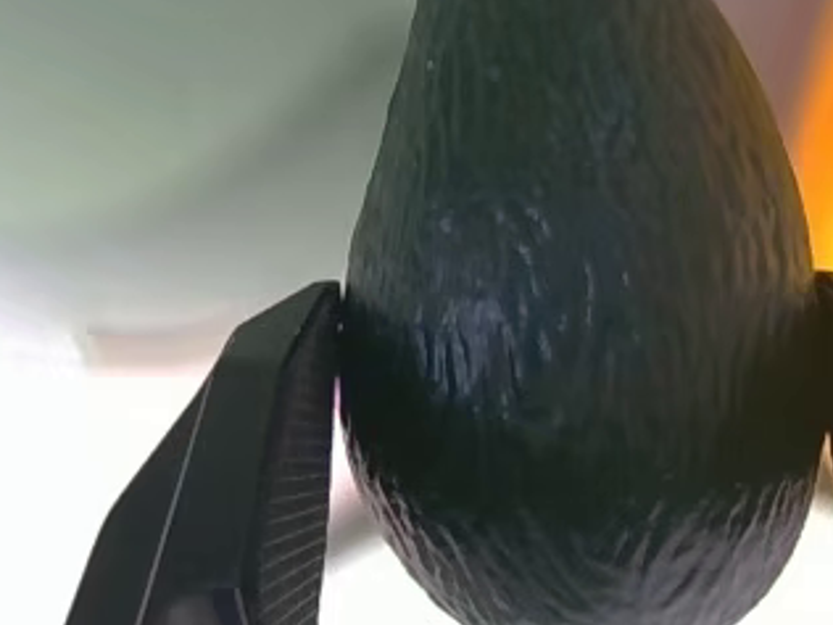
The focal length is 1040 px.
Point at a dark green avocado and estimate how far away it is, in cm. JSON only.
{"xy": [589, 423], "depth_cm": 11.3}
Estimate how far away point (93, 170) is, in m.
0.195
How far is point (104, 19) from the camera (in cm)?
18.5
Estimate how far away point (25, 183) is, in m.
0.195
